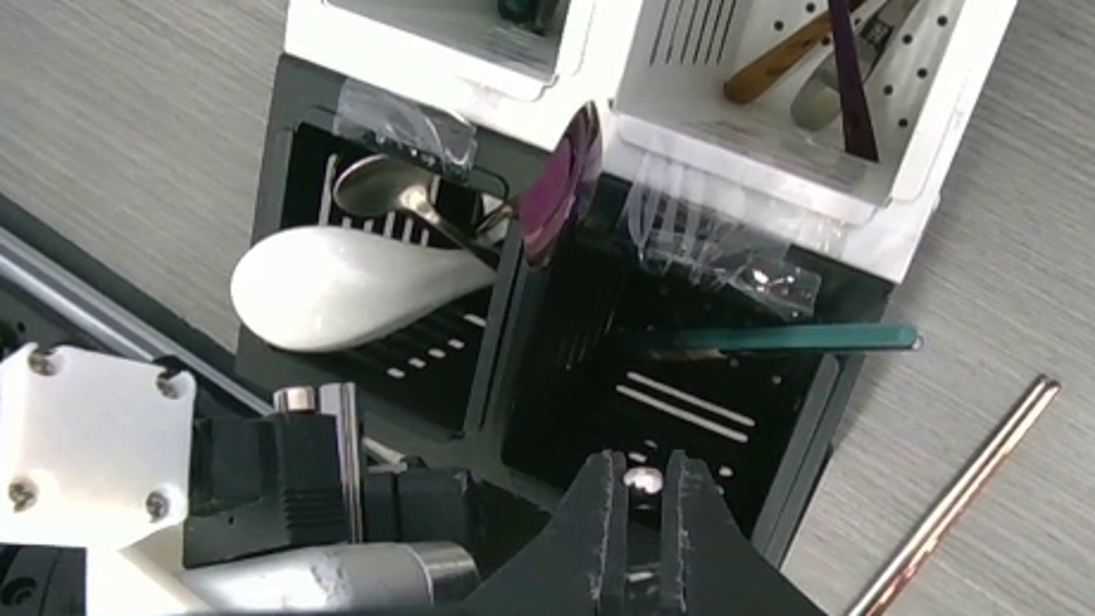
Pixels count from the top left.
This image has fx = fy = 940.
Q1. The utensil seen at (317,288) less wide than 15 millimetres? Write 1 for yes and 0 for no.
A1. 0

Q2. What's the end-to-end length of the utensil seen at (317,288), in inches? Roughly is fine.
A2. 3 inches

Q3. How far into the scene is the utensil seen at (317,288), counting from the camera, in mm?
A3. 273 millimetres

